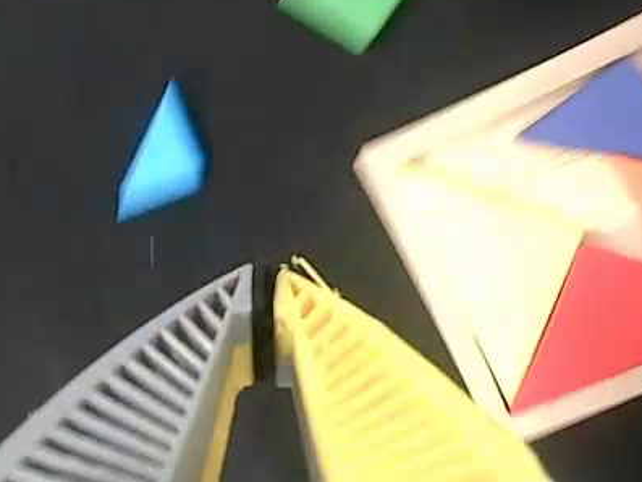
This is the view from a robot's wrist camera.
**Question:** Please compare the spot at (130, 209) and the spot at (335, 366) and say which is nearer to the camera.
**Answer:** The spot at (335, 366) is closer.

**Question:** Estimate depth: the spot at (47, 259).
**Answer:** About 10.6 inches from the camera.

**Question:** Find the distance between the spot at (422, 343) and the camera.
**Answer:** 10.7 inches.

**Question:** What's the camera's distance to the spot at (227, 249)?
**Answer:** The camera is 10.5 inches from the spot at (227, 249).

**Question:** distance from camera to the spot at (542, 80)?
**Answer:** 9.9 inches from the camera.

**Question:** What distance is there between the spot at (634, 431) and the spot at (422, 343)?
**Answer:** About 3.3 inches, straight-line.

